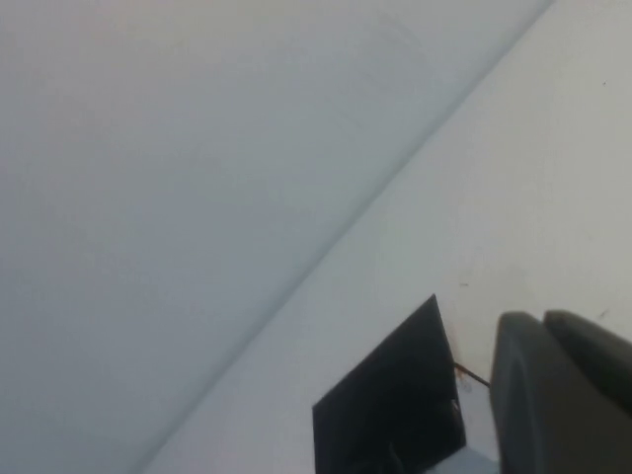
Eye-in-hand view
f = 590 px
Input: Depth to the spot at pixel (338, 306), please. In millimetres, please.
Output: 721 mm.
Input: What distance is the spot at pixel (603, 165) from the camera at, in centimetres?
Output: 45 cm.
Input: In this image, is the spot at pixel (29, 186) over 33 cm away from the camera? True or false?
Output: True.
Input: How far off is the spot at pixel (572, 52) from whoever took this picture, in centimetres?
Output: 59 cm.
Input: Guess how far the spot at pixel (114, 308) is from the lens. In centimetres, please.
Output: 85 cm.
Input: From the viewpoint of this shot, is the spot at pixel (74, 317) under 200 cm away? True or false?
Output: True.
